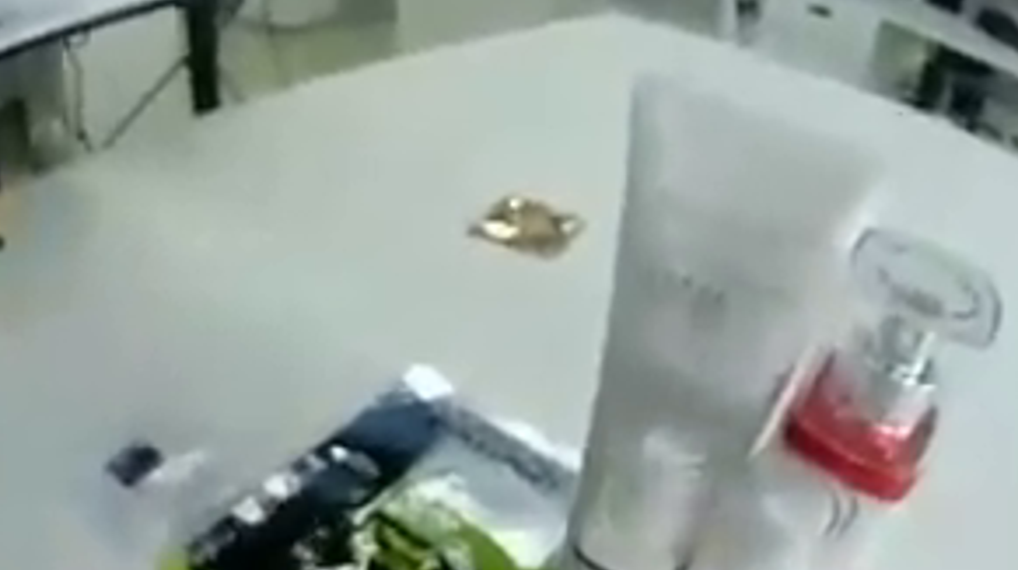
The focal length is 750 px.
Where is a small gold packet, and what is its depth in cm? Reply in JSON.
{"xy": [529, 222], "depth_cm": 49.8}
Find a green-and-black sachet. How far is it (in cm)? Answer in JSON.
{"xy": [372, 564], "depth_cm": 26.9}
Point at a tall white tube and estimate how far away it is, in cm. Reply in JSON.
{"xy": [701, 319], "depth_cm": 17.1}
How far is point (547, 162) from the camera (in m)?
0.584
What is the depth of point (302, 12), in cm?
355.6
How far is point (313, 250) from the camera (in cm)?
45.8
